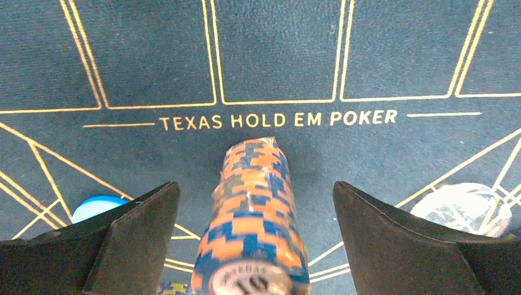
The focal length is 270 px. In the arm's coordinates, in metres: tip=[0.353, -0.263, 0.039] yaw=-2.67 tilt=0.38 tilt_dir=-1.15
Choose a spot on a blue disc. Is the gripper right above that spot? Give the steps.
Blue disc: pixel (96, 205)
Spot straight below the gripper: (257, 168)
Gap right in the picture ≈ -0.105 m
Gap up in the picture ≈ -0.025 m
Picture right, in the arm's axes = (cos(yaw), sin(yaw)) = (cos(-2.67), sin(-2.67)) = (-0.891, -0.454)
Picture up, in the arm's axes = (-sin(yaw), cos(yaw)) = (0.454, -0.891)
Move = gap right × picture right + gap up × picture up = -0.105 × (-0.891, -0.454) + (-0.025) × (0.454, -0.891) = (0.082, 0.070) m
Target = tip + move = (0.353, -0.263) + (0.082, 0.070) = (0.435, -0.193) m
Distance to move = √(0.082² + 0.070²) = 0.108 m
Lined up (within 0.02 m)? 0.108 ≥ 0.02, so no
